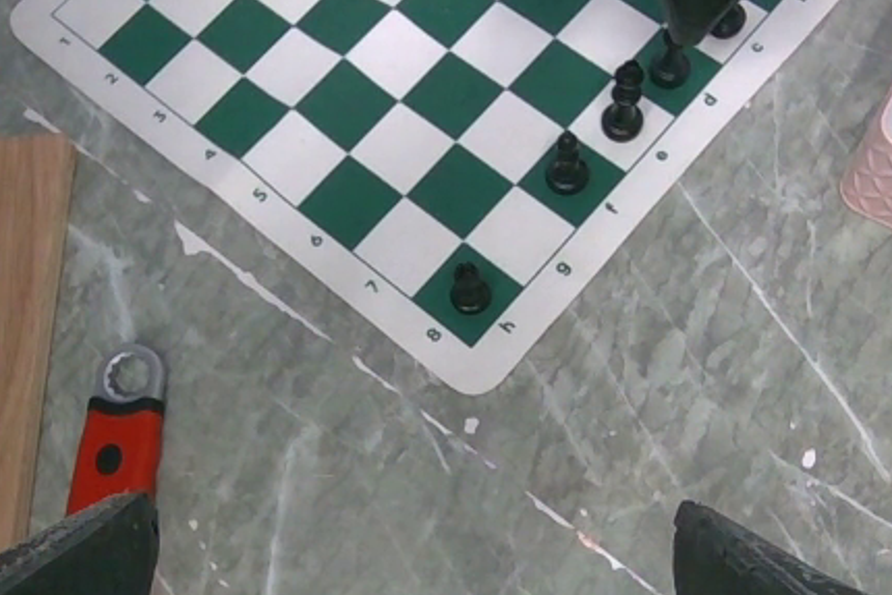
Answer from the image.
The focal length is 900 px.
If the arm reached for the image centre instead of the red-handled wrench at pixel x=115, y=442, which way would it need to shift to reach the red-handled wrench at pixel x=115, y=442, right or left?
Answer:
left
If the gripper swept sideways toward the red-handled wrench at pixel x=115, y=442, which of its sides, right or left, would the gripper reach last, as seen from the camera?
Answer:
left
